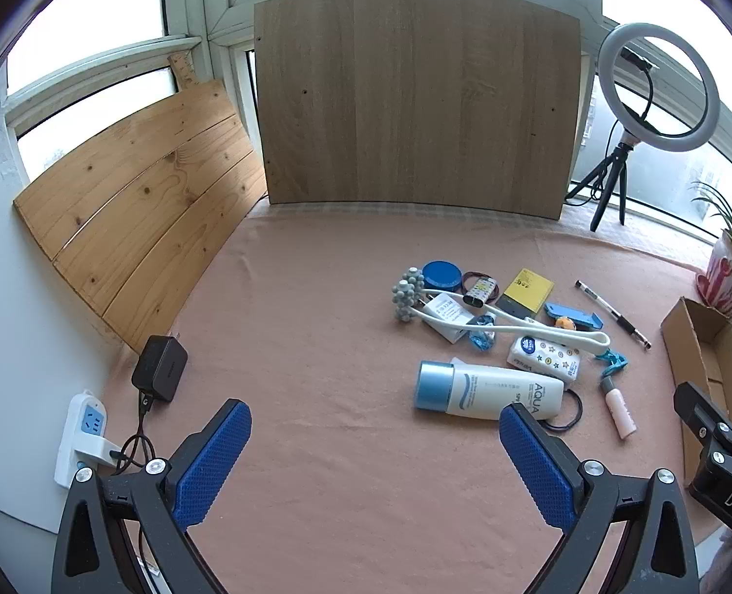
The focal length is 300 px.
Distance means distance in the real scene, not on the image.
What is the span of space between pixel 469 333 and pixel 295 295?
209 mm

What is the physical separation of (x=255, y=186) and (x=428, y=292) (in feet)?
1.38

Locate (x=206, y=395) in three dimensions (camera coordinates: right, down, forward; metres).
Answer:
(-0.169, 0.102, 0.273)

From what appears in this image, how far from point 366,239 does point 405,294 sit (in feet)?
0.53

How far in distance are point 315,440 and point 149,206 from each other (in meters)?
0.35

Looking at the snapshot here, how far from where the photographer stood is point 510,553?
15.3 cm

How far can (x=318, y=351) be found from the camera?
306 mm

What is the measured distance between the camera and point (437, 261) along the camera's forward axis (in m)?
0.38

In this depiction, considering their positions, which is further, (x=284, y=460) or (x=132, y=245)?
(x=132, y=245)

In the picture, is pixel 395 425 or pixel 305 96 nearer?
pixel 395 425

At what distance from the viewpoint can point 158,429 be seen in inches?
9.56

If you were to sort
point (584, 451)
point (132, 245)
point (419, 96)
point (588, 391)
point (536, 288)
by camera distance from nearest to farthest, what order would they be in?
point (584, 451), point (588, 391), point (132, 245), point (536, 288), point (419, 96)

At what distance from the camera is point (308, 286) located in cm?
37.4

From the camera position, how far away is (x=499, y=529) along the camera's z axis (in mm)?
171

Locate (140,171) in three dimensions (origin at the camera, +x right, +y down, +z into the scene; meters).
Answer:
(-0.298, -0.170, 0.289)

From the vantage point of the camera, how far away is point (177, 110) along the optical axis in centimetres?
33.6

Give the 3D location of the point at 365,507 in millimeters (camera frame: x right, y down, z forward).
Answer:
(-2, 168, 197)

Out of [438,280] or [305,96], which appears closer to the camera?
[438,280]

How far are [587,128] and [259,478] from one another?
31.39 inches

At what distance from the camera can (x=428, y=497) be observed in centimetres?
20.0

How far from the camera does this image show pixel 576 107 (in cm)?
34.0

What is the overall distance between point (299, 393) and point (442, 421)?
0.450 ft

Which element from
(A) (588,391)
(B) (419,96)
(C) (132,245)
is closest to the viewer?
(A) (588,391)
